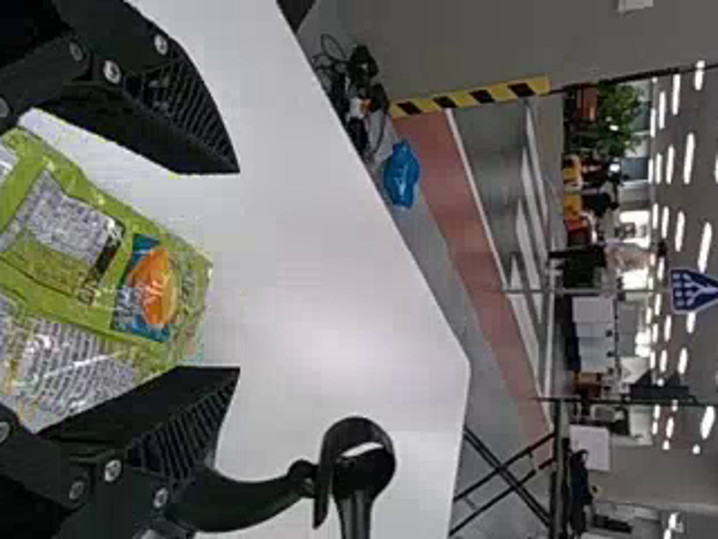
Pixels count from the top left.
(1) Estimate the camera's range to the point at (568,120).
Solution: 8163 mm
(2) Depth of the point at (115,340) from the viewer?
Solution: 334 mm
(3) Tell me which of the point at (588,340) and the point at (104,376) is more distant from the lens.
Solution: the point at (588,340)
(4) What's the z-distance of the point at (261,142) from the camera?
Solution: 528 mm
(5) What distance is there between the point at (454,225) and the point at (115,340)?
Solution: 3380 mm
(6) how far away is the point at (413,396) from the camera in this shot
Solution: 905 mm
